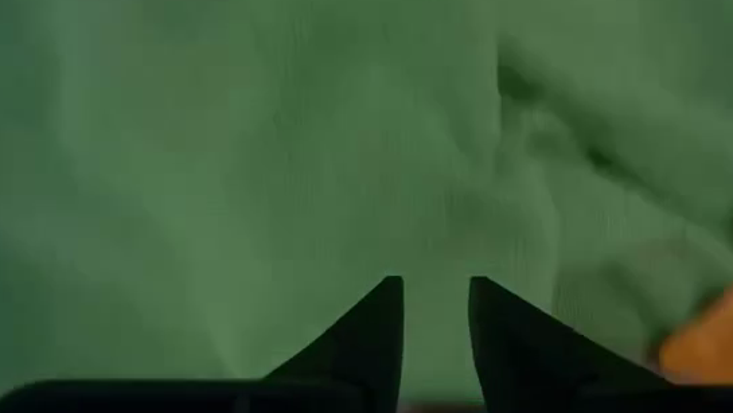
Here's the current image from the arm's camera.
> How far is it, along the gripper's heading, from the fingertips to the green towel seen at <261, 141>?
About 0.052 m, forward only.
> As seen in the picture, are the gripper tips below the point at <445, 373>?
No.
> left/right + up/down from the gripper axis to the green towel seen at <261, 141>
Move 0.059 m left and 0.032 m up.
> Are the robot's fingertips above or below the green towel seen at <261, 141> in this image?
In the image, the robot's fingertips are below the green towel seen at <261, 141>.
